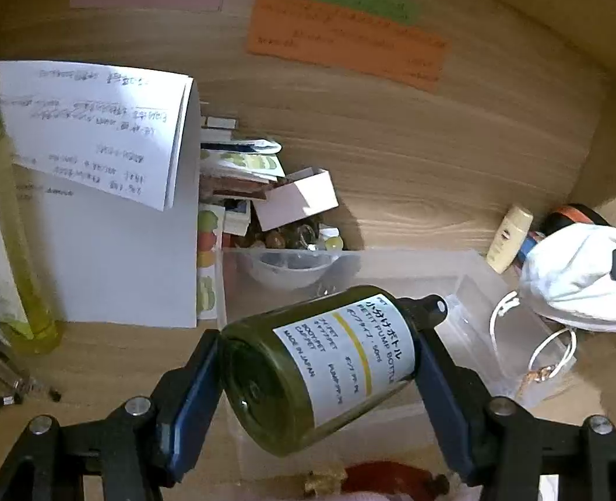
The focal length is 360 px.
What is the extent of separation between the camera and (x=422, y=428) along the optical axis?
19.9 cm

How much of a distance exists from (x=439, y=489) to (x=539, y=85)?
18.35 inches

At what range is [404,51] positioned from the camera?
317 mm

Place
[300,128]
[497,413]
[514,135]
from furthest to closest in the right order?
1. [514,135]
2. [300,128]
3. [497,413]

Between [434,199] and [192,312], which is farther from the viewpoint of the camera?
[434,199]

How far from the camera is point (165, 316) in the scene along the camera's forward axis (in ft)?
0.942

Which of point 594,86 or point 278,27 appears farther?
point 594,86

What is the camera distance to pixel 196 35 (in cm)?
27.2

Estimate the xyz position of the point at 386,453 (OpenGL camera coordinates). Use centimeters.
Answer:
(5.3, -14.1, -21.6)

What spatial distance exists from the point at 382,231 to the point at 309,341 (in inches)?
14.56

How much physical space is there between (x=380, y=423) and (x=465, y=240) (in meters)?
0.386

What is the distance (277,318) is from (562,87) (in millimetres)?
507

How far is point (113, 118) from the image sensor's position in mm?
153

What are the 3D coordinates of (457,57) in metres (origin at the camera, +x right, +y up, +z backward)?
(0.163, 0.212, -0.327)

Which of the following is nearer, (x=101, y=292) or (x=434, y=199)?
(x=101, y=292)

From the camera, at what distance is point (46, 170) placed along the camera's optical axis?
0.558 feet

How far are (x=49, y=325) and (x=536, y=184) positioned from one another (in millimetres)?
619

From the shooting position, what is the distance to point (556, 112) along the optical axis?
15.17 inches

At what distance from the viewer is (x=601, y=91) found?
0.370 m

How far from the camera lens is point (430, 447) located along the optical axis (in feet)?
0.769

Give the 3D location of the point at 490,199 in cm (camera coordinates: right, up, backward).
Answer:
(25.5, 7.1, -45.2)

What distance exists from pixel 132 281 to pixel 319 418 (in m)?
0.226

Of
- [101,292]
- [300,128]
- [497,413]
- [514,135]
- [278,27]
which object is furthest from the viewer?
[514,135]
